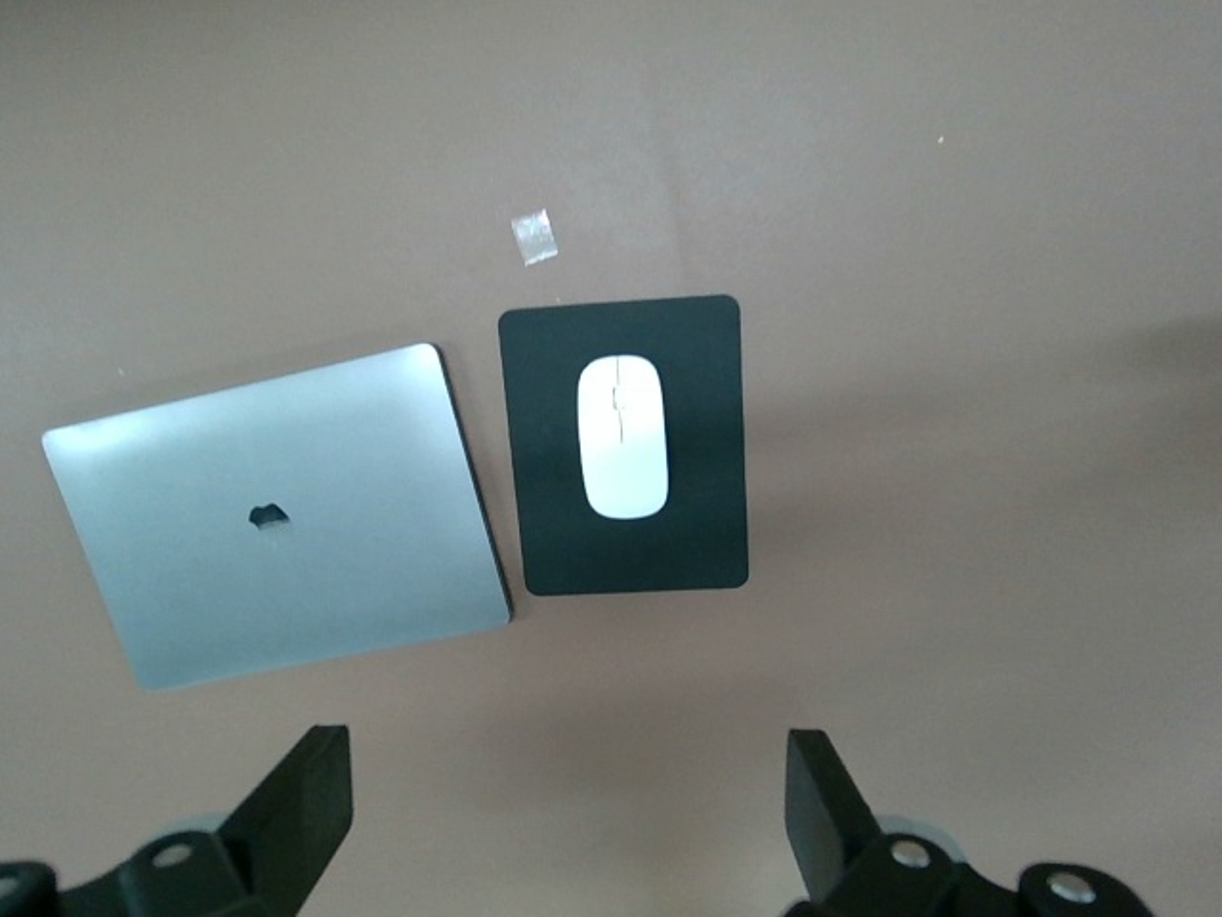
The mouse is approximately 0.061 m in width.
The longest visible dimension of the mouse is 0.115 m.
